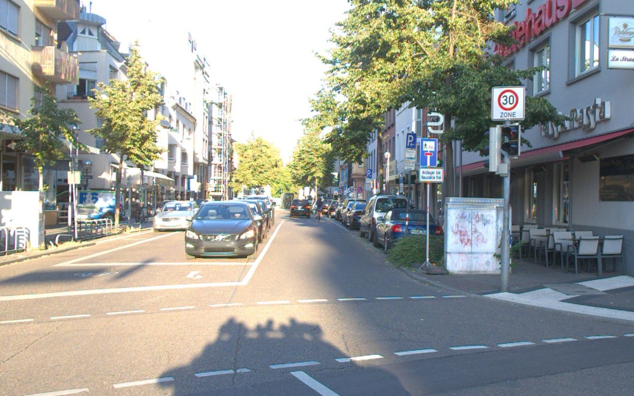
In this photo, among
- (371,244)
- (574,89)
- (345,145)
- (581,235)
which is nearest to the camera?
(581,235)

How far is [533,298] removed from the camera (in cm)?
1122

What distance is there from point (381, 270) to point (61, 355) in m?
9.08

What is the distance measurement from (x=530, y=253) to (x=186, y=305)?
12482 mm

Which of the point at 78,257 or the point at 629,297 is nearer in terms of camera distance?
the point at 629,297

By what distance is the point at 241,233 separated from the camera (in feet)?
56.1

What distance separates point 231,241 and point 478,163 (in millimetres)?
10286

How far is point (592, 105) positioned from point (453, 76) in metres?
3.58

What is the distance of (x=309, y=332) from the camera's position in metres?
7.78

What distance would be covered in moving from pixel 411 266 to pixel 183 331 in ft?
28.7

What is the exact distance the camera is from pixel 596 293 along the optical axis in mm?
11519

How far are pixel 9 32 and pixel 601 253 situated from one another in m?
25.9

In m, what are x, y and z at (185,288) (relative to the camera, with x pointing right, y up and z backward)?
(-2.20, -1.44, -11.43)

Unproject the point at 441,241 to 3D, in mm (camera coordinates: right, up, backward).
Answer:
(3160, -1047, -17087)

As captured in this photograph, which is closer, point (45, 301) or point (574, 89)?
point (45, 301)

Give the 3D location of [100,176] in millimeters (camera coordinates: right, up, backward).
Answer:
(-13993, 1299, -44646)

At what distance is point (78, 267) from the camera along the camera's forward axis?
15664 millimetres

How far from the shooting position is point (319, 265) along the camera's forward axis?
16.0 metres

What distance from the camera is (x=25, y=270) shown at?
50.2 ft

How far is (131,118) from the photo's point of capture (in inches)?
1275

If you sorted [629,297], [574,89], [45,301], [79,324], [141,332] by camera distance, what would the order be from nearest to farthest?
[141,332] → [79,324] → [45,301] → [629,297] → [574,89]

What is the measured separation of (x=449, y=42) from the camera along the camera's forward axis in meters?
17.6
